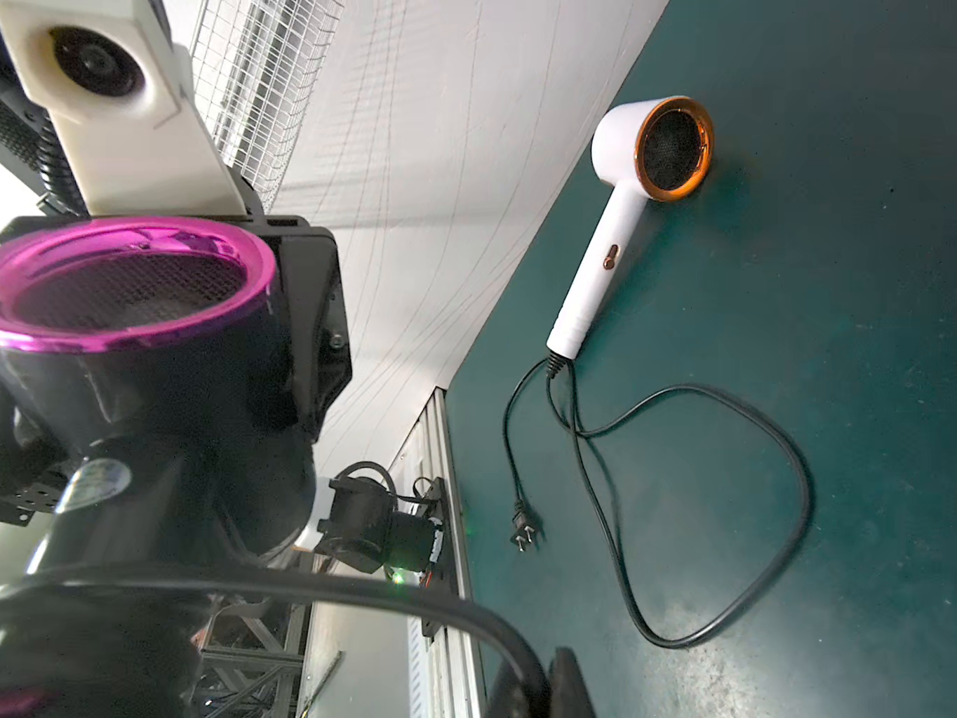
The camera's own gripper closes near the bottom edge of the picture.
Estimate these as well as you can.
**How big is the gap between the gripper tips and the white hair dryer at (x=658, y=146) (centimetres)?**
44.3

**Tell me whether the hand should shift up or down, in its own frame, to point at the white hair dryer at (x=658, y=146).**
up

